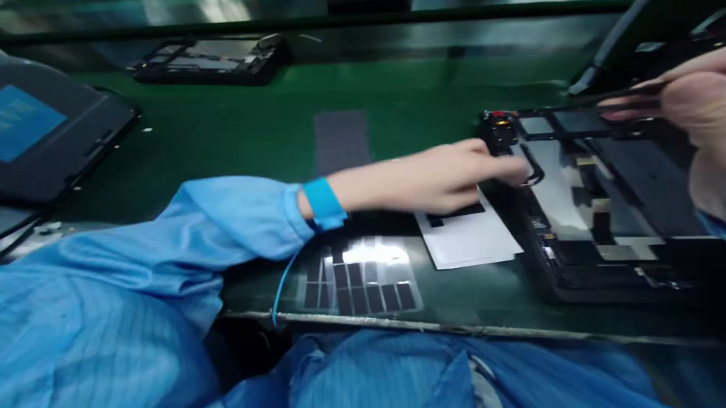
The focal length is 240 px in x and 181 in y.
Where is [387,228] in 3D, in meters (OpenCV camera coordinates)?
(0.022, 0.031, 0.232)

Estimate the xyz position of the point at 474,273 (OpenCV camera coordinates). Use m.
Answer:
(0.094, 0.078, 0.210)

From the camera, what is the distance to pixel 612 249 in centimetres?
19.3

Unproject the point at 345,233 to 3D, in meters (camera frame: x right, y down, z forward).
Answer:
(-0.017, 0.038, 0.231)

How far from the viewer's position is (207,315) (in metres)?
0.178

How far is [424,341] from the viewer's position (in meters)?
0.193

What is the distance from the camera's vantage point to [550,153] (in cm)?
25.3

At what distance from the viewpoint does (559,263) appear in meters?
0.187

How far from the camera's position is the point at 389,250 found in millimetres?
223

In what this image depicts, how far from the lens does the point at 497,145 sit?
9.99 inches

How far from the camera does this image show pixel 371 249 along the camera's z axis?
223 millimetres

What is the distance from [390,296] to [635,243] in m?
0.196

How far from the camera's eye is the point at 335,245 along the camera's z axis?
0.226m
